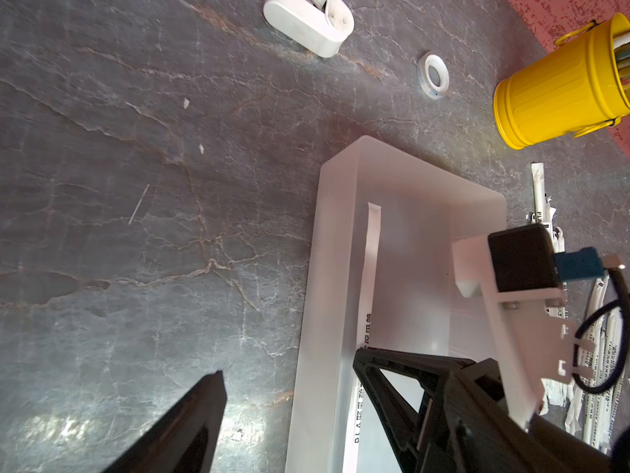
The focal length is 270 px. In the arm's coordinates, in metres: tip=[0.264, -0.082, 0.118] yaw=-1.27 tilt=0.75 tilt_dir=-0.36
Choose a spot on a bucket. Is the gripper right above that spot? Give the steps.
Bucket: pixel (565, 95)
Spot straight below the gripper: (257, 323)
Offset right in the image ≈ 0.313 m
Offset up in the image ≈ 0.211 m
Image right, in the arm's axes = (cos(yaw), sin(yaw)) = (cos(-1.27), sin(-1.27)) = (0.296, -0.955)
Image up, in the arm's axes = (-sin(yaw), cos(yaw)) = (0.955, 0.296)
Move = offset right × image right + offset up × image up = 0.313 × (0.296, -0.955) + 0.211 × (0.955, 0.296) = (0.294, -0.236) m
New position = tip + move = (0.264, -0.082) + (0.294, -0.236) = (0.558, -0.318) m
Length of the move = √(0.294² + (-0.236)²) = 0.377 m
Lined up (within 0.02 m)? 0.377 ≥ 0.02, so no
